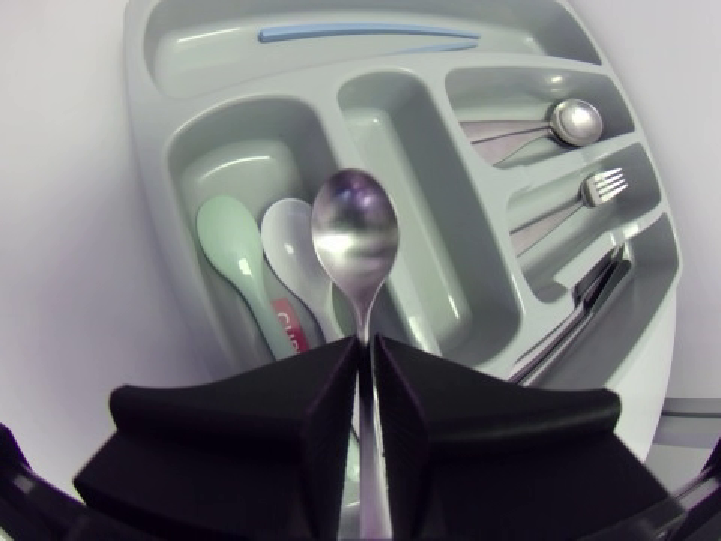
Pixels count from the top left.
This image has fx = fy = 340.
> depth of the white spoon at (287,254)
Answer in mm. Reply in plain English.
Looks like 138 mm.
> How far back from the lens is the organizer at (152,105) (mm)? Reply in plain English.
Maybe 98 mm.
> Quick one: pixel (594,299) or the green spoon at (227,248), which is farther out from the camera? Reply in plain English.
My answer is pixel (594,299).
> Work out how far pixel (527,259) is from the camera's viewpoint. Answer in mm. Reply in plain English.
Around 194 mm.
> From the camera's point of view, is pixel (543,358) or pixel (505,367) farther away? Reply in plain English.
It would be pixel (543,358).
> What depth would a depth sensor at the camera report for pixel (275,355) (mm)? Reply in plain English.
132 mm, roughly.
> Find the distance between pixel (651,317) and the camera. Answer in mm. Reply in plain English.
I'd estimate 176 mm.
